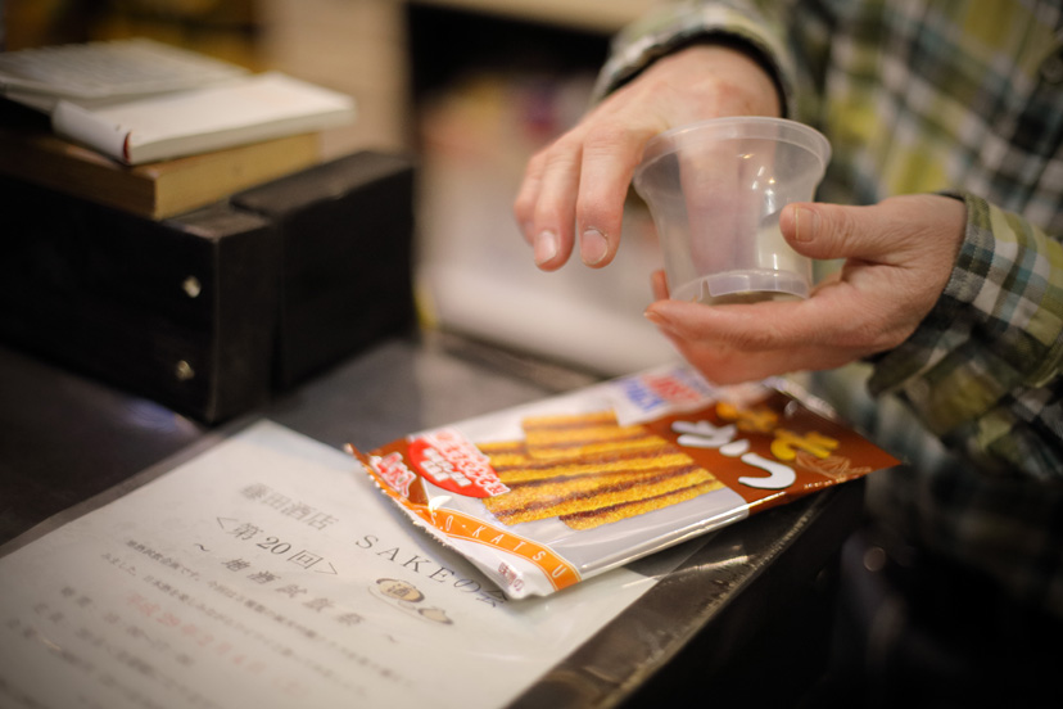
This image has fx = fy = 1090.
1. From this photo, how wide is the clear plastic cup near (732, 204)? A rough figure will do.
~7 cm
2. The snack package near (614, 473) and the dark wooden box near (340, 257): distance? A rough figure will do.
~17 cm
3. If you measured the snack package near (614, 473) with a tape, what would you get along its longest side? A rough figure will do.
~18 cm
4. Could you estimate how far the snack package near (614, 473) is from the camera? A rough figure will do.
~41 cm
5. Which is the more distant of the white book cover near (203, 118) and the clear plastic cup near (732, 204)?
the white book cover
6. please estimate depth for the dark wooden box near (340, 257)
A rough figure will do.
~49 cm
